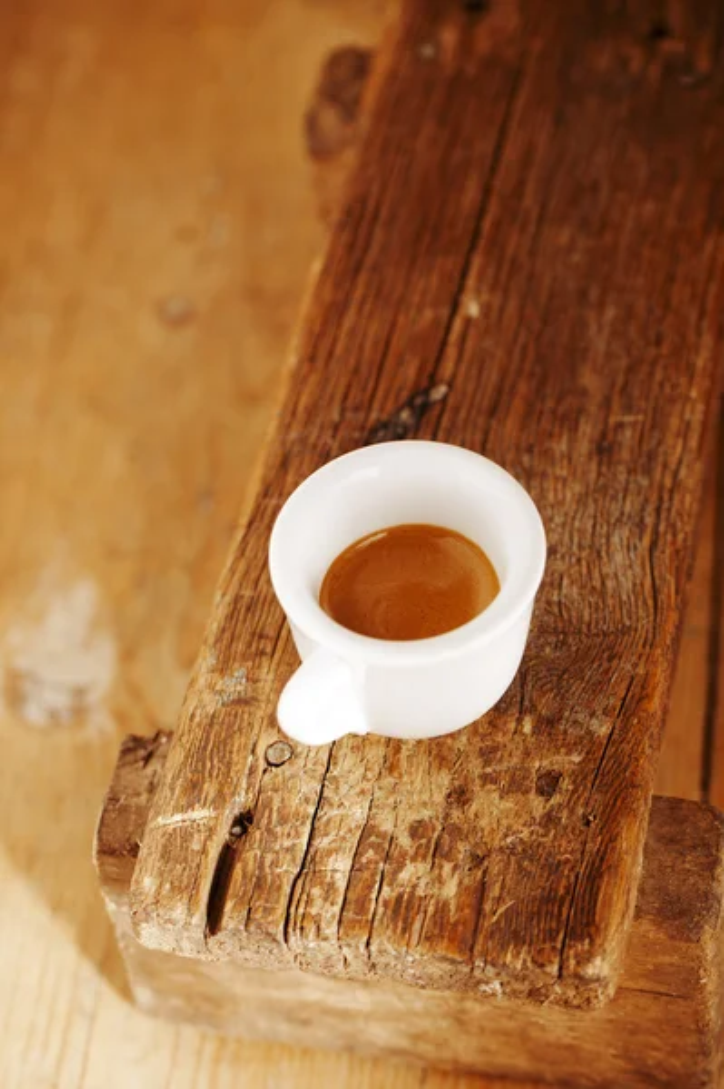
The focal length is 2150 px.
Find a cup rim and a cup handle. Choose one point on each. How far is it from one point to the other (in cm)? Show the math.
Cup rim: at (407, 647), depth ≈ 49.7 cm
Cup handle: at (322, 701), depth ≈ 50.1 cm
Difference in the image plane ≈ 2.4 cm
Depth difference = 50.1 - 49.7 = 0.4 cm
Distance = √(difference in the image plane² + depth difference²) = √(2.4² + 0.4²) = 2.4 cm
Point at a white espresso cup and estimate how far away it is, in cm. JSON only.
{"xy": [403, 667], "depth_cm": 49.6}
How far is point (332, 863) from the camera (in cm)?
52.0
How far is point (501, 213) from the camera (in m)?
0.654
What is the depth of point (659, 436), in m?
0.599
